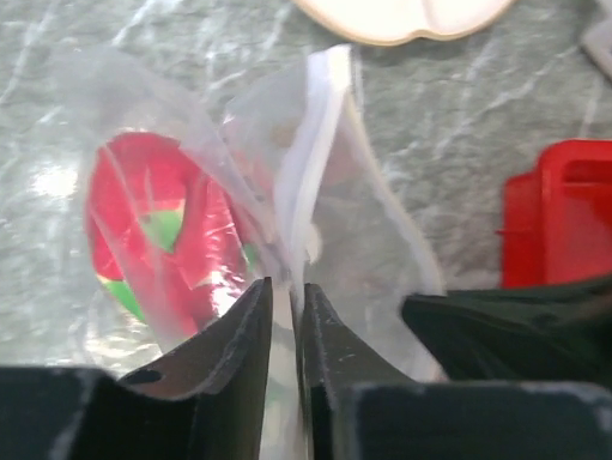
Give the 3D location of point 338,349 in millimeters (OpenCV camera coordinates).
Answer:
(6, 23, 90)

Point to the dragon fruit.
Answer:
(152,234)

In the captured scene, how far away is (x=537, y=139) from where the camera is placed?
1.225 feet

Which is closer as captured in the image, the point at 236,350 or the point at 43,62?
the point at 236,350

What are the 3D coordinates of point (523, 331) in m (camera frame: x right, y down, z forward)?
(0.070, 0.033, 0.150)

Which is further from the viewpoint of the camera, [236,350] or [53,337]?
[53,337]

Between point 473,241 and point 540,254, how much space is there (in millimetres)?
72

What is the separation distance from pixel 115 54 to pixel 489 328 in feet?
0.983

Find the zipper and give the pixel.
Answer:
(310, 151)

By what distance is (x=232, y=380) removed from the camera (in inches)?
2.99

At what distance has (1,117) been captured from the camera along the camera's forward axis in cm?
31.7

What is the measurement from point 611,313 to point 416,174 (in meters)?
0.249

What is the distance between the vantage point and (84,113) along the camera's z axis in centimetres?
32.4

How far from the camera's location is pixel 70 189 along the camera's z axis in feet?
1.061

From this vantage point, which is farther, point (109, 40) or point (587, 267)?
point (587, 267)

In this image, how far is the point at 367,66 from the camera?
13.89 inches

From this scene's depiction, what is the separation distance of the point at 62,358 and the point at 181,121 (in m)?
0.186

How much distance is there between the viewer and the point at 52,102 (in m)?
0.321

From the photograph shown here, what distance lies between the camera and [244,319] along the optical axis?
0.107 m
